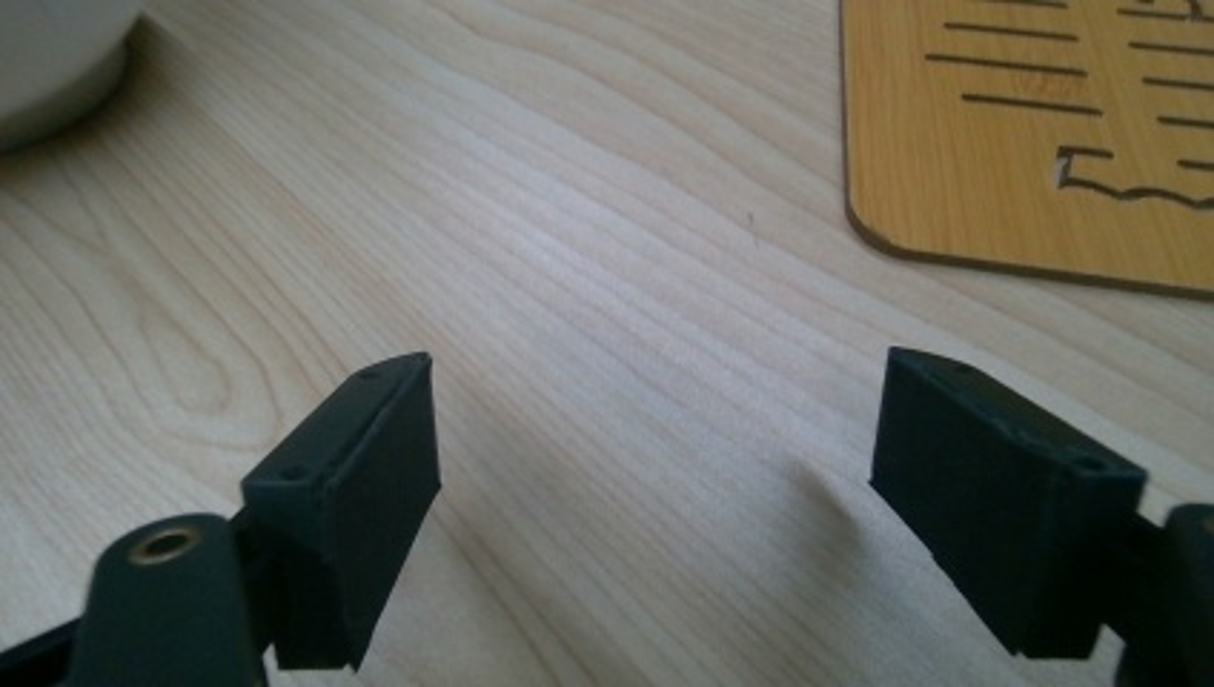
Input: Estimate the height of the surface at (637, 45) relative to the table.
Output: 0cm
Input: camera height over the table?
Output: 11cm
